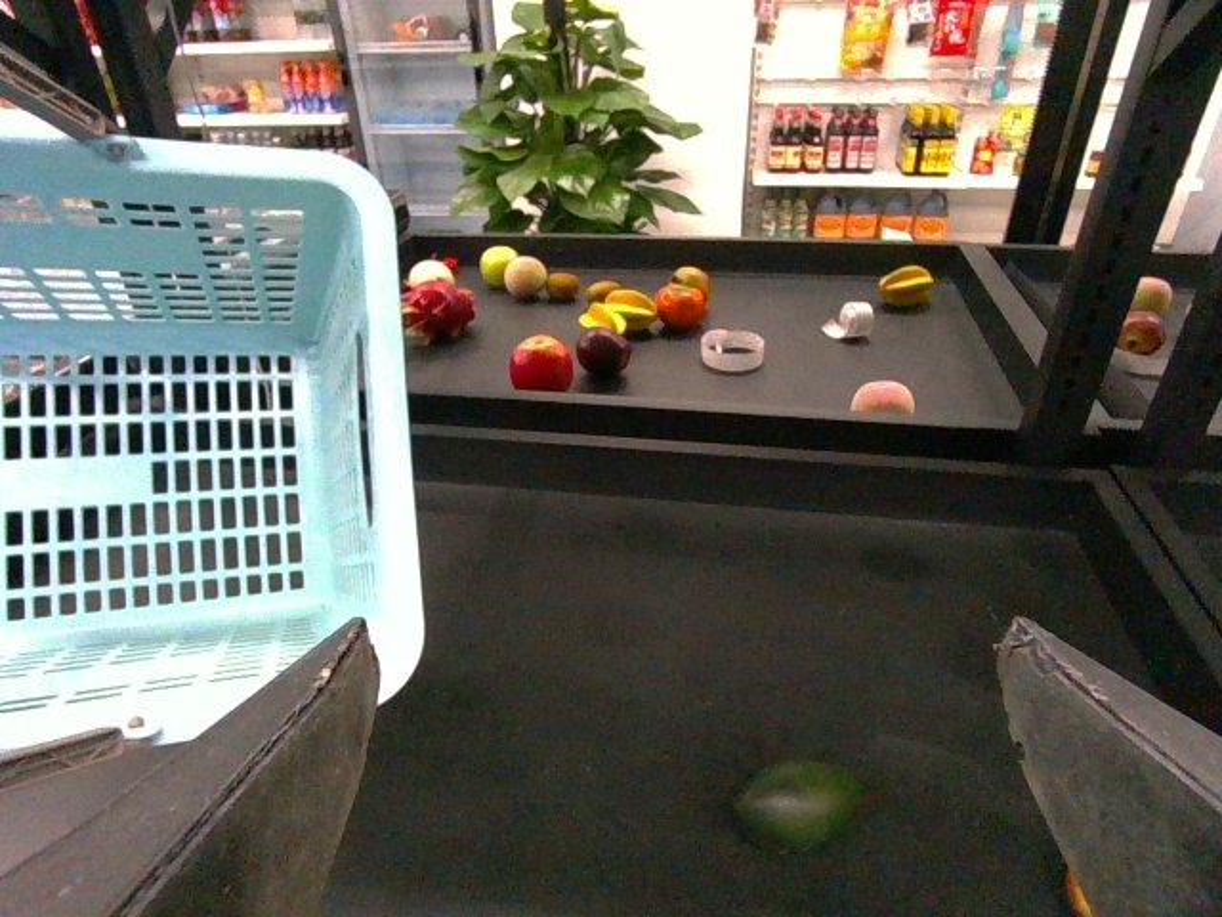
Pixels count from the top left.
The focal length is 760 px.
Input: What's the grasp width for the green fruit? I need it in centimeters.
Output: 7.9
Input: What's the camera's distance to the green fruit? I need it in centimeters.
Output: 51.2
